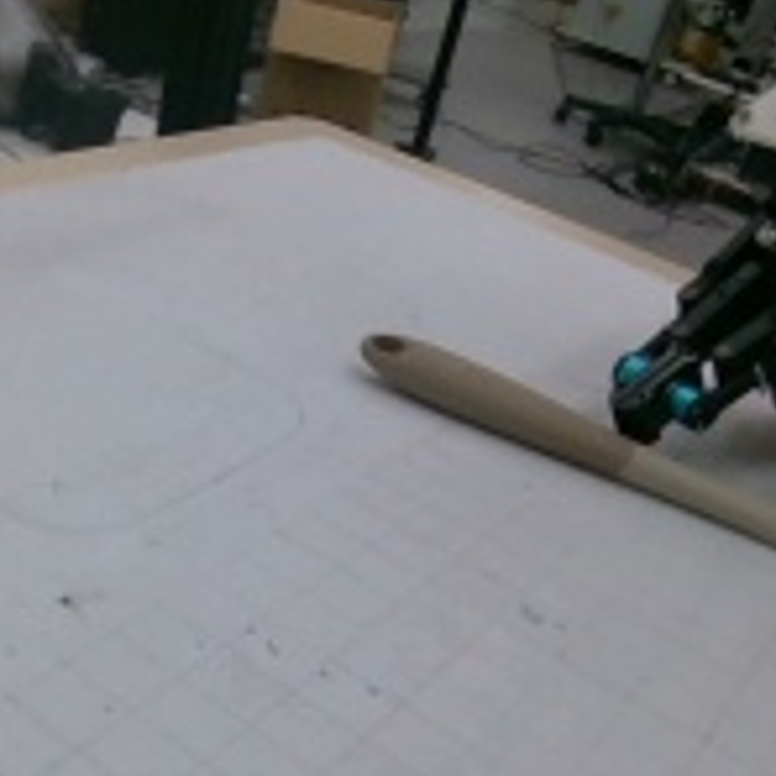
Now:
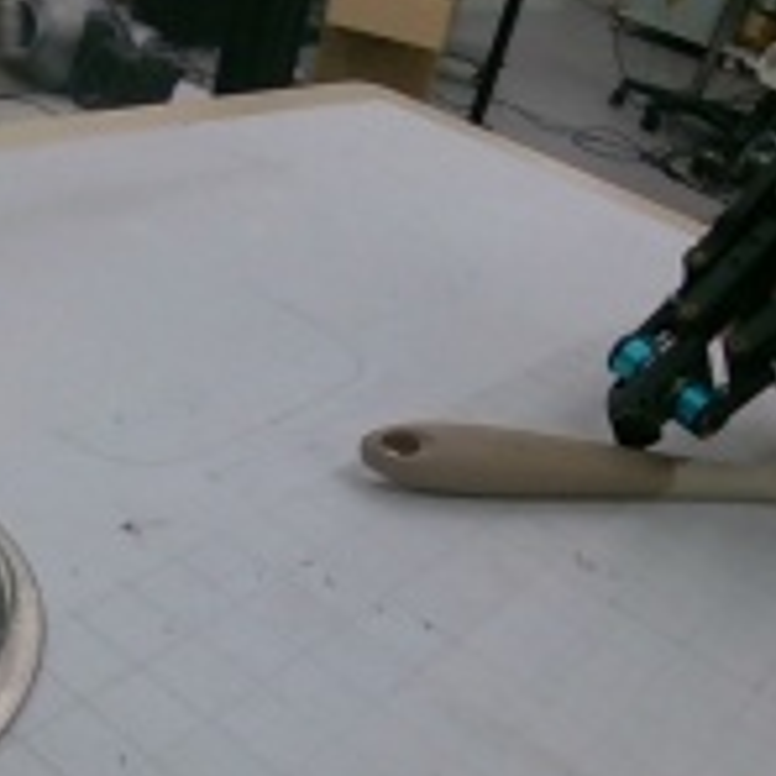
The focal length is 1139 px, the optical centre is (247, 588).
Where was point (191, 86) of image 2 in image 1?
[137, 114]
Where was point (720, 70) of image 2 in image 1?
[660, 86]
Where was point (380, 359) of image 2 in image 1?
[322, 408]
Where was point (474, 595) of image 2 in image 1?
[420, 654]
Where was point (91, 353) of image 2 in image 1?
[28, 416]
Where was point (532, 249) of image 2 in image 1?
[473, 285]
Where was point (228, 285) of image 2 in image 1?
[167, 337]
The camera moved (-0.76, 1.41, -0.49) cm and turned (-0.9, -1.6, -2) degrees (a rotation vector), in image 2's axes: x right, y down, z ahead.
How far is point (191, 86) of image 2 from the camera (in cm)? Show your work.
Same point in image 1: (137, 114)
Lens distortion: small
Without the rotation = (137, 114) rotated by (0.9, 1.6, 2) degrees = (185, 91)
Shift in x = 185 - 191 = -6 px, too small to triangulate
Depth by eye ~ 246.5 cm
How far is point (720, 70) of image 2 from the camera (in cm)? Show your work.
Same point in image 1: (660, 86)
Lens distortion: small
Without the rotation = (660, 86) rotated by (0.9, 1.6, 2) degrees = (717, 74)
Shift in y = 74 - 70 = 4 px, too small to triangulate
Depth by eye ~ 349.2 cm
